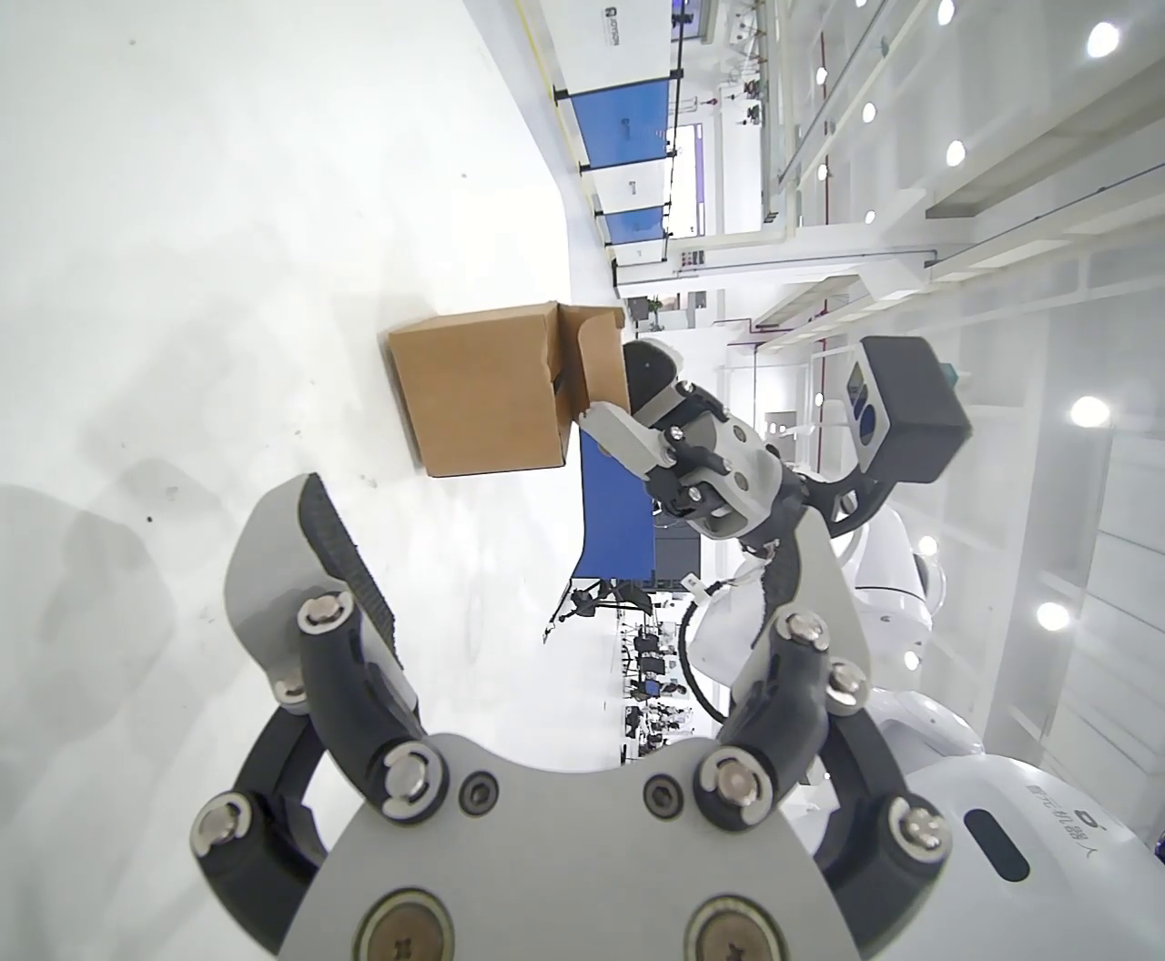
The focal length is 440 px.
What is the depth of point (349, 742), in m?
0.062
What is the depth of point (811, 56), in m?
4.901
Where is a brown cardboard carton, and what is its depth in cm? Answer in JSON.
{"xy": [495, 389], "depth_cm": 22.8}
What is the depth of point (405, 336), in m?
0.217
